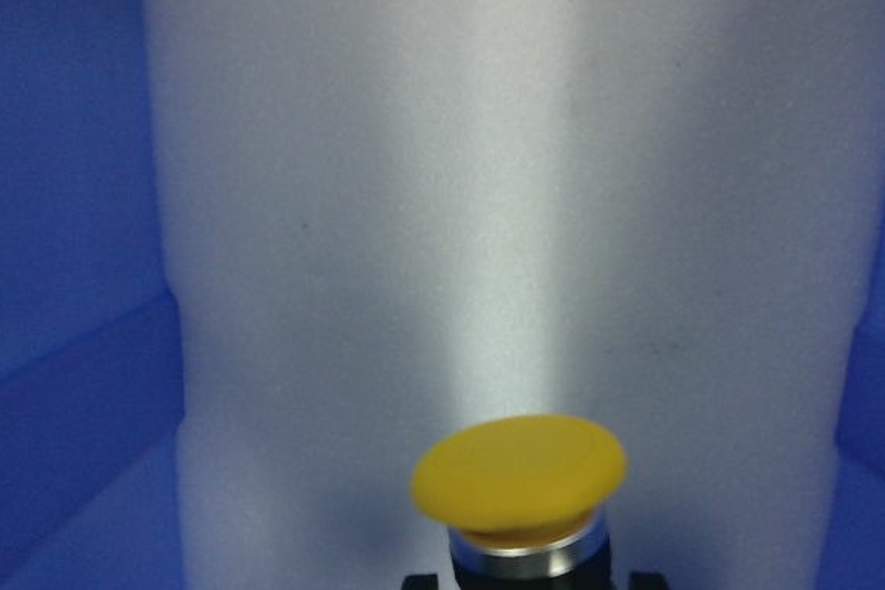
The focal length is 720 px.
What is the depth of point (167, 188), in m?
0.169
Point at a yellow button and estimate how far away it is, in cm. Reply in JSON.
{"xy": [533, 473], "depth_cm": 13.5}
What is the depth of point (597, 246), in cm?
17.6
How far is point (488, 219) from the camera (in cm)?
17.4
